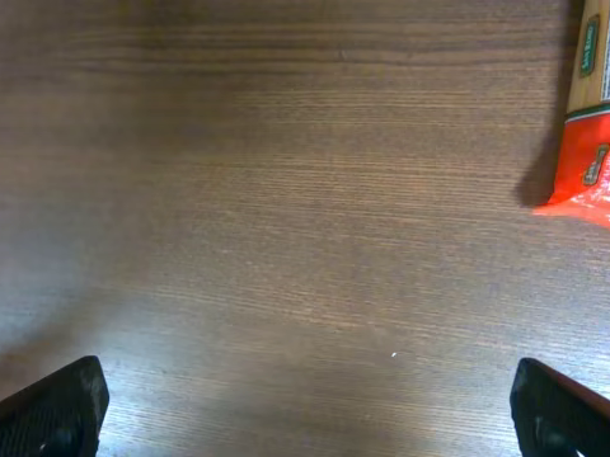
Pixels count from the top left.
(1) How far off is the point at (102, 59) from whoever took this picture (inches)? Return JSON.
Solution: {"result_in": 13.3}
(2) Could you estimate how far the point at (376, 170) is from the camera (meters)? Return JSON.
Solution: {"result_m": 0.281}
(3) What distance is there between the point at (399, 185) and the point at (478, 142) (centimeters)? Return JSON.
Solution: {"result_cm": 5.7}
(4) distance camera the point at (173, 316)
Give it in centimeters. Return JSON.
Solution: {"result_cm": 32.2}
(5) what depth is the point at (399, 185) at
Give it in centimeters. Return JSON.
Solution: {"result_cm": 27.8}
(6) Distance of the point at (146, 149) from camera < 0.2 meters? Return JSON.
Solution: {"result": false}
